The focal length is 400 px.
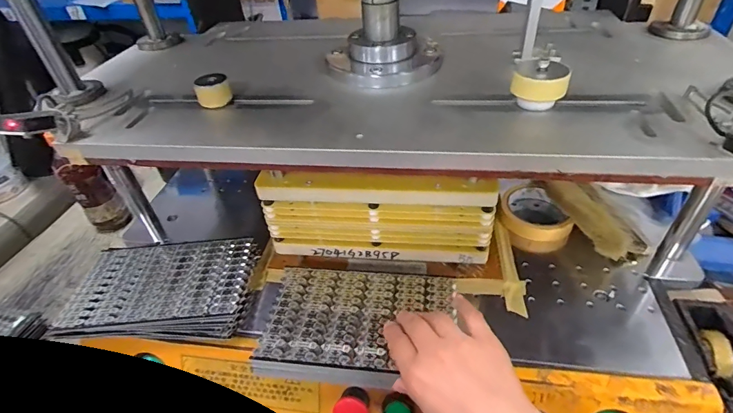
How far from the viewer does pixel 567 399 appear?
374 mm

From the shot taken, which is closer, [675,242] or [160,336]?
[160,336]

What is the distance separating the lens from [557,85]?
0.354m

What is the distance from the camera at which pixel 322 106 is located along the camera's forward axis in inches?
16.30

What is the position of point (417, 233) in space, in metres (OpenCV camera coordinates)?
(0.055, 0.029, 0.434)

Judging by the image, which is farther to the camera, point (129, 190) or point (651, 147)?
point (129, 190)

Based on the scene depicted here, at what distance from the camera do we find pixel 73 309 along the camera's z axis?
440 millimetres

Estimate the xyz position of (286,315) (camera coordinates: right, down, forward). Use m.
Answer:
(-0.083, 0.112, 0.416)

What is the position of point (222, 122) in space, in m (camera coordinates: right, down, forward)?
(-0.145, -0.084, 0.406)

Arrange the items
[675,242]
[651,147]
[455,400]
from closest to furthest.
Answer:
[455,400] < [651,147] < [675,242]

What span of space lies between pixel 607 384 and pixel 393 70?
0.380 m

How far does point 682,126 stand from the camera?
1.086ft

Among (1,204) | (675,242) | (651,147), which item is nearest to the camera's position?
(651,147)

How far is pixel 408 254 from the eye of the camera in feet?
1.492

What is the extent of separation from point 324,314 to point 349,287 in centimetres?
4.1

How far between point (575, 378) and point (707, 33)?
0.424 meters

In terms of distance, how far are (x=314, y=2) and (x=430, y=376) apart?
69.47 inches

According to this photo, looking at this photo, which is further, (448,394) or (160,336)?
(160,336)

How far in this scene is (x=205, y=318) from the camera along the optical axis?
419 millimetres

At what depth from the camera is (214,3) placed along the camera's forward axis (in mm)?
820

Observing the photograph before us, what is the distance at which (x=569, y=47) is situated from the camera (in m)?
0.465

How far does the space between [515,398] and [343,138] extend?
239 mm

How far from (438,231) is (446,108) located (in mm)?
127
